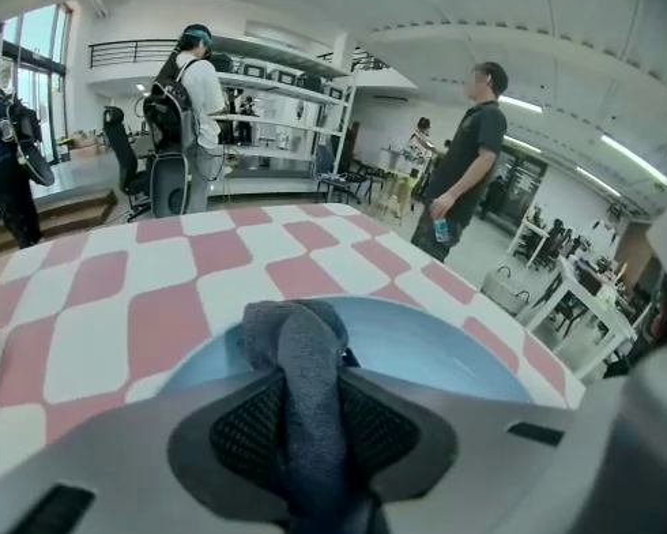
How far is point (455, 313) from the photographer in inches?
9.10

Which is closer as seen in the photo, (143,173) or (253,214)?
(253,214)

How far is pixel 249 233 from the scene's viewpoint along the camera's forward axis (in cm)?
26.5

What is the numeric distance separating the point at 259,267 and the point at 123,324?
140mm

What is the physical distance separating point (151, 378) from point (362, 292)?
0.202 meters

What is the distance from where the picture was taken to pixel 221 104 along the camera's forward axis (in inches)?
37.26

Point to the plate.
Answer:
(455, 354)

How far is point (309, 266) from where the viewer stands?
237mm

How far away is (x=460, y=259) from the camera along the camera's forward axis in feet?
8.777

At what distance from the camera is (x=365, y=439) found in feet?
0.251

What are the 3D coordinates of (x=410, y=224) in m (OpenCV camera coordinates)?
(1.272, -0.703, 3.290)

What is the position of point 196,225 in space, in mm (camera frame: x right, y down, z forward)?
(-190, -59, 248)

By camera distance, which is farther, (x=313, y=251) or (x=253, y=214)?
(x=253, y=214)

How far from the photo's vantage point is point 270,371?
0.275ft

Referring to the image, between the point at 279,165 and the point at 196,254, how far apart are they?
3807 millimetres

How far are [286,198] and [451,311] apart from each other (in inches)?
118.16

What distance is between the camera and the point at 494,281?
4.370 ft

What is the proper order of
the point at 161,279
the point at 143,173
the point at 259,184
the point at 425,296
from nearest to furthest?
the point at 161,279, the point at 425,296, the point at 143,173, the point at 259,184

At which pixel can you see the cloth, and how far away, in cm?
(309, 379), 8.1 cm
